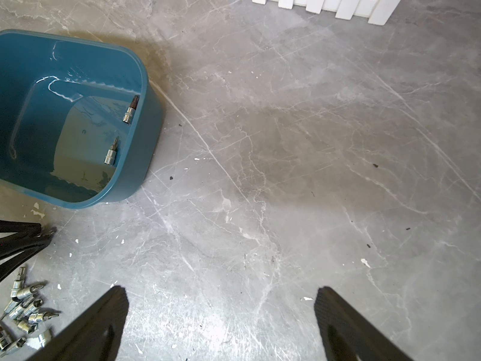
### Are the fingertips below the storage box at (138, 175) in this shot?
Yes.

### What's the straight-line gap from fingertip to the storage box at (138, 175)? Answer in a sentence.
Distance is 6.9in.

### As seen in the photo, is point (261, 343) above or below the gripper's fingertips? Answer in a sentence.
Point (261, 343) appears below the gripper's fingertips in the photo.

